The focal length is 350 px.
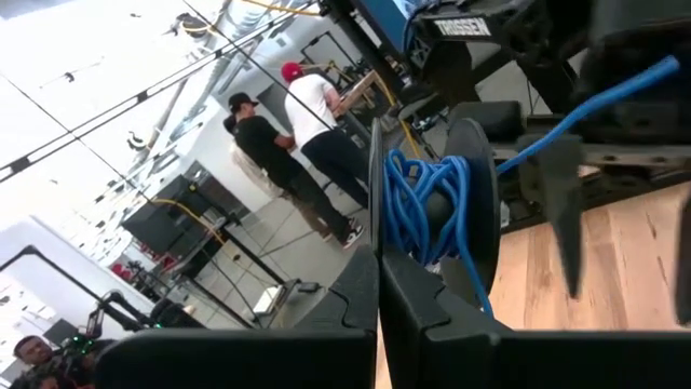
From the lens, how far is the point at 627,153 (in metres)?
0.172

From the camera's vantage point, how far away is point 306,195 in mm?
3034

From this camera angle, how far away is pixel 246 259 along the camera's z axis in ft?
10.095

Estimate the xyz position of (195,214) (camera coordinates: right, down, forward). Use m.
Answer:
(-1.174, 0.130, 2.692)

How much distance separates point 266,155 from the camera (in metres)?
2.840

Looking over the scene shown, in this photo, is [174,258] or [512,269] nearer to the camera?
[512,269]

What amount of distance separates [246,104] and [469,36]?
8.710 ft

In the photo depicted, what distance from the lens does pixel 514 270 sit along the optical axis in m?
0.633

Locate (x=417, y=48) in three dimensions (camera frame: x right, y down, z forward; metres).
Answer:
(0.090, -0.194, 0.451)

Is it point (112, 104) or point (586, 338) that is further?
point (112, 104)

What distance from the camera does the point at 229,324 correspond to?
3.128 meters

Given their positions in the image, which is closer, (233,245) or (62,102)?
(233,245)

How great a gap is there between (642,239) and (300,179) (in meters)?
2.645

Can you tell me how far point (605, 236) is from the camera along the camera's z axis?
1.810 ft

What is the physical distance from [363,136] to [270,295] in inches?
63.26

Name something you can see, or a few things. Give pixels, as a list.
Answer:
- strand (605, 97)

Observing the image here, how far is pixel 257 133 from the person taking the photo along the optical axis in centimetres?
277.9

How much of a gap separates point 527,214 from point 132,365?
74.9 cm
